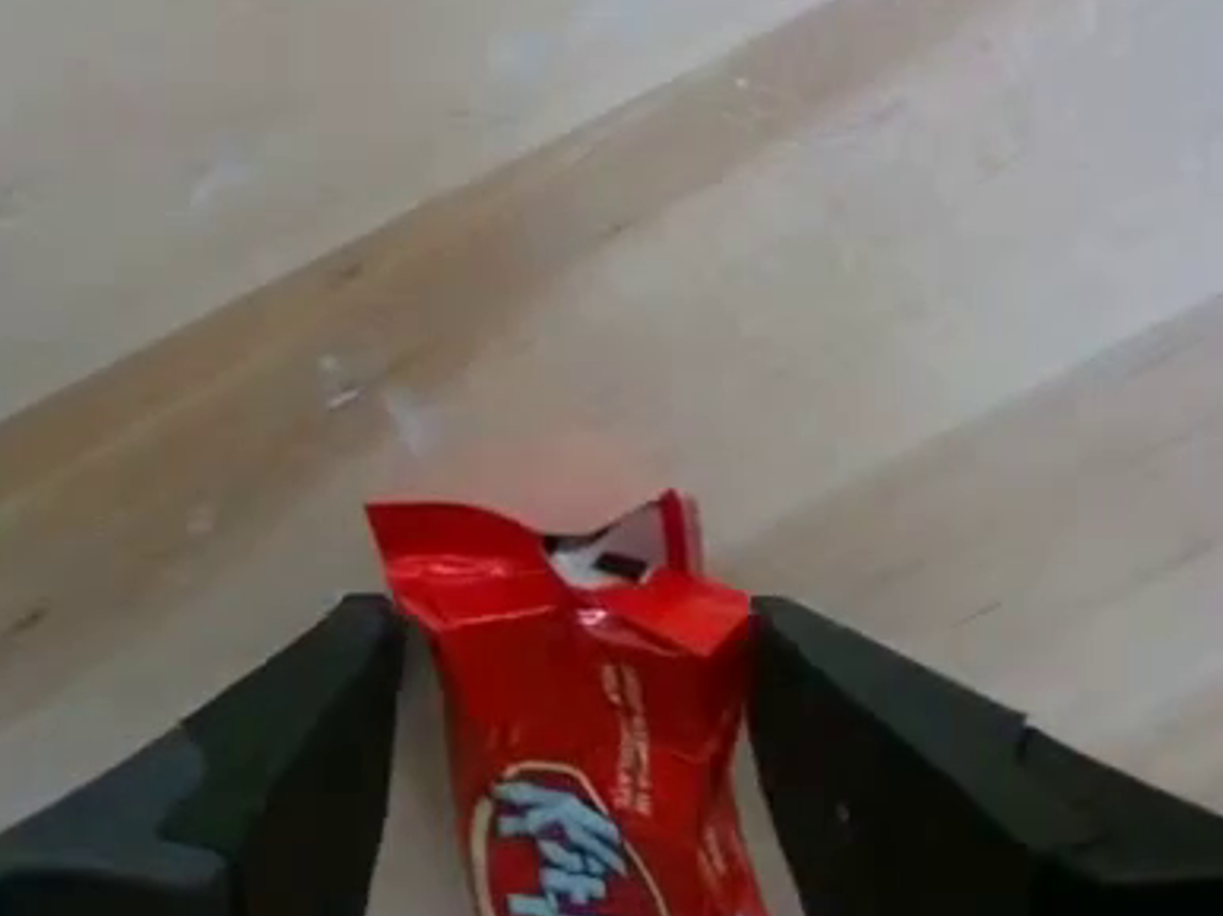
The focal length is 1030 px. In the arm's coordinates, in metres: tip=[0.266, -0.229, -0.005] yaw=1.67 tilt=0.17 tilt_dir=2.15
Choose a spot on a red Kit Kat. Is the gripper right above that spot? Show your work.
Red Kit Kat: at (603, 812)
Spot straight below the gripper: (573, 638)
Gap right in the image: about 0.000 m
Gap up in the image: about -0.012 m
Image right, in the arm's axes = (cos(yaw), sin(yaw)) = (cos(1.67), sin(1.67)) = (-0.099, 0.995)
Image up, in the arm's axes = (-sin(yaw), cos(yaw)) = (-0.995, -0.099)
Move = gap right * image right + gap up * image up = 0.000 * (-0.099, 0.995) + (-0.012) * (-0.995, -0.099) = (0.012, 0.001) m
Goal = tip + move = (0.266, -0.229) + (0.012, 0.001) = (0.278, -0.228) m
Length of the move = sqrt(0.012^2 + 0.001^2) = 0.012 m
Lined up (within 0.02 m)? 0.012 < 0.02, so yes
